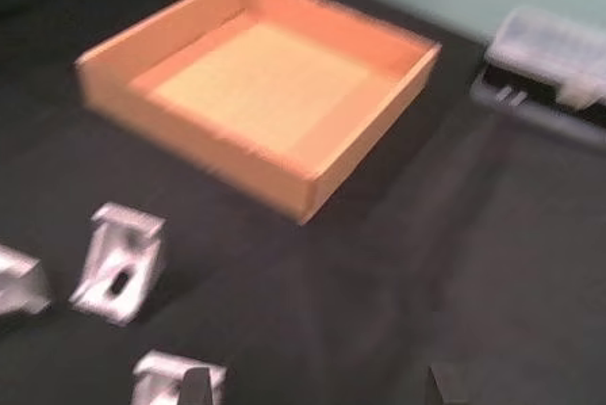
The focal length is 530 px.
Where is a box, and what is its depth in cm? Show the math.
Location: (267, 81)
Edge pixels: (153, 16), (377, 138)
Size in the image = sqrt((377 - 153)^2 + (138 - 16)^2) = 255 px
Physical size ≈ 20.6 cm
Depth = focal length * physical size / size in the image = 530 * 20.6 / 255 = 42.8 cm
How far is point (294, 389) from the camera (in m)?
0.273
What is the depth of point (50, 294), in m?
0.293
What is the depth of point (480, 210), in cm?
37.5
